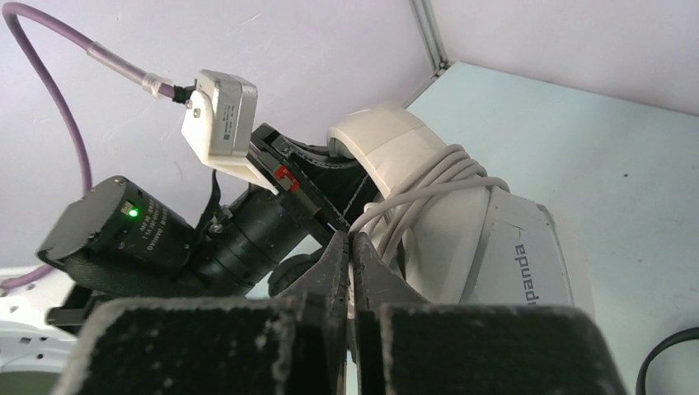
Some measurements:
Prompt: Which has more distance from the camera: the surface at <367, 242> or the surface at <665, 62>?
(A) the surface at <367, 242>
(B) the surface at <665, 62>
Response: B

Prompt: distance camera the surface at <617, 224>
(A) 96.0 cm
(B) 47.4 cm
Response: B

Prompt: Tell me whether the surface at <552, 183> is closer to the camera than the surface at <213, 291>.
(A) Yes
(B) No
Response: B

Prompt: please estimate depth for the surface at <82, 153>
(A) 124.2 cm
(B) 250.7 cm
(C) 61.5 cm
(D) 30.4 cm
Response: D

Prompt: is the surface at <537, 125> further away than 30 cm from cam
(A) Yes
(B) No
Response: A

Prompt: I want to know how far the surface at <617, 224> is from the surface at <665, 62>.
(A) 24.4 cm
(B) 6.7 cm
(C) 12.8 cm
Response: A

